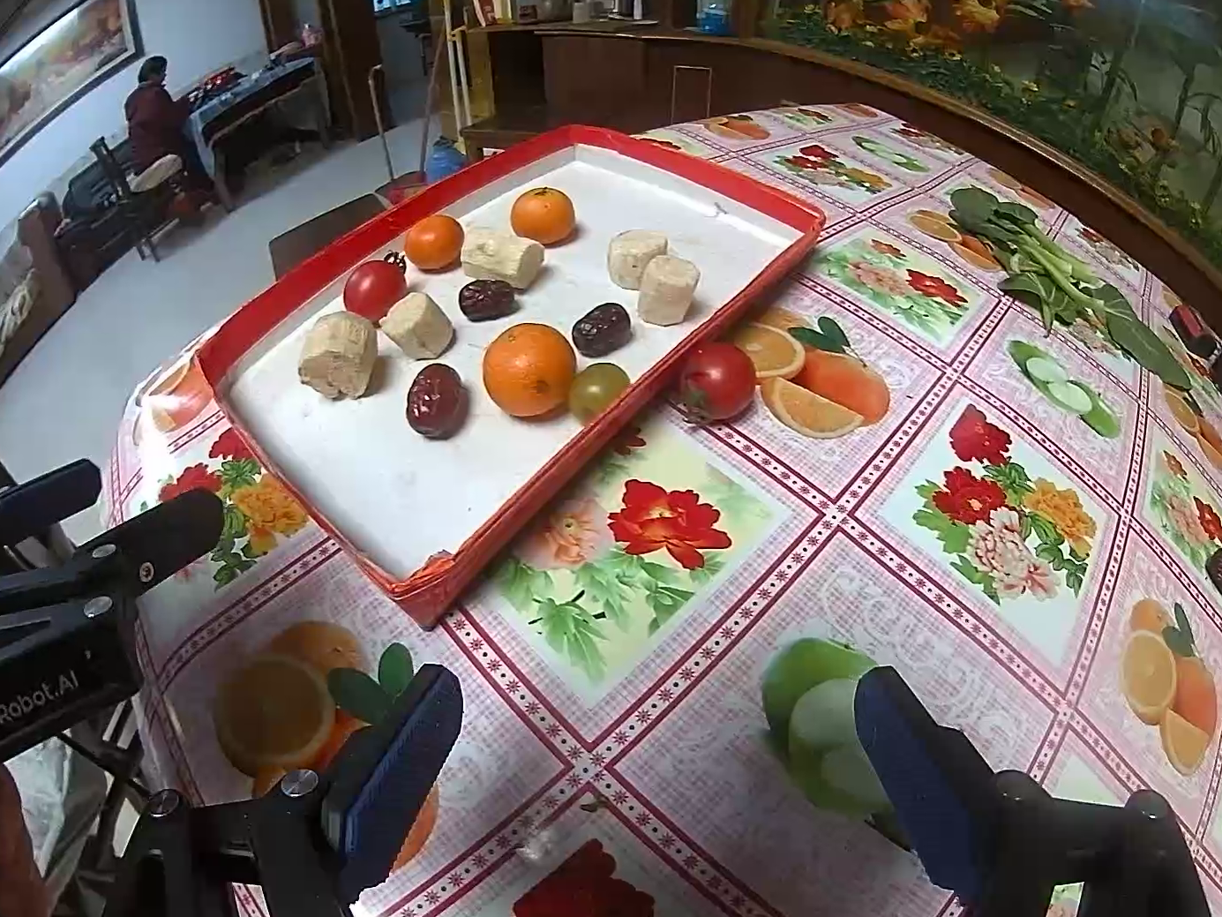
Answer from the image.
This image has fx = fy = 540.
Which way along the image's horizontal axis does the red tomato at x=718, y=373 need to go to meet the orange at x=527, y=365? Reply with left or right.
left

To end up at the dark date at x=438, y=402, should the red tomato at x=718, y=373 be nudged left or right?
left

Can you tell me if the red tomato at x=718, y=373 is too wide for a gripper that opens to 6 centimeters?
No

